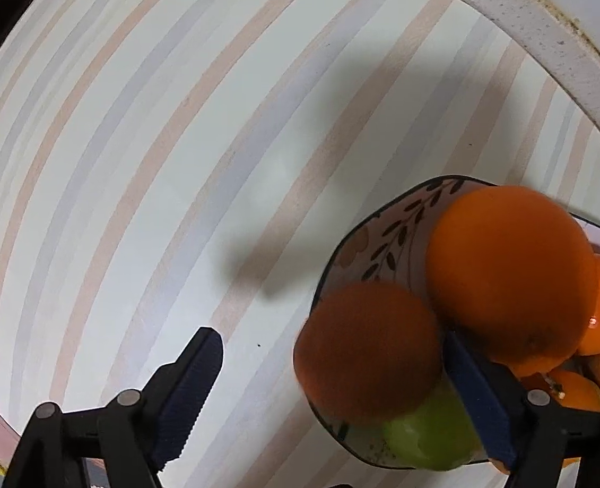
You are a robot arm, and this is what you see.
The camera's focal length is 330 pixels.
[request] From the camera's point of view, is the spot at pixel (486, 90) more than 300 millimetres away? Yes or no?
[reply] No
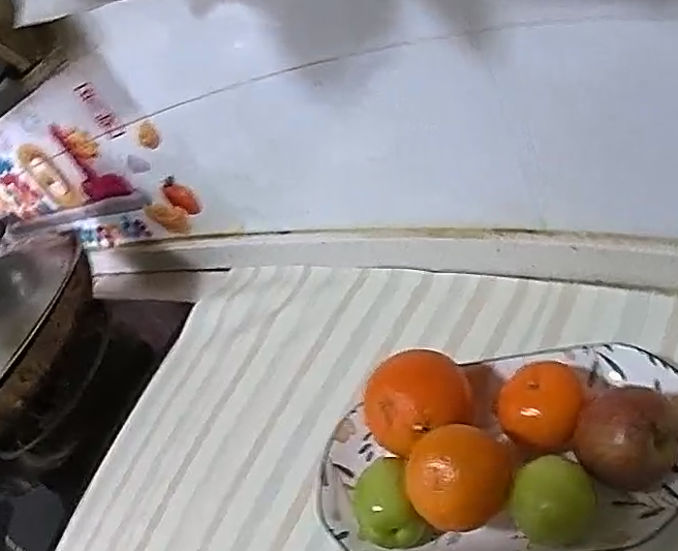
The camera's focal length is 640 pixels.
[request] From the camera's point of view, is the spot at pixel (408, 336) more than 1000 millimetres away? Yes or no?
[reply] No
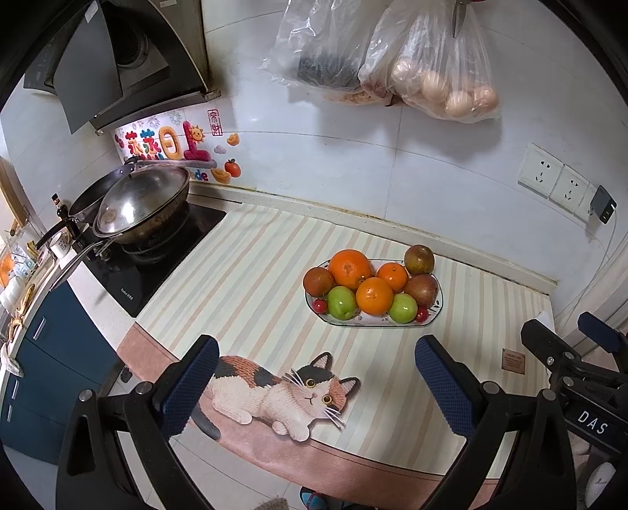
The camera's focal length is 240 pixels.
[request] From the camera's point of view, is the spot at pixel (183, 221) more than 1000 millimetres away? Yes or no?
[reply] No
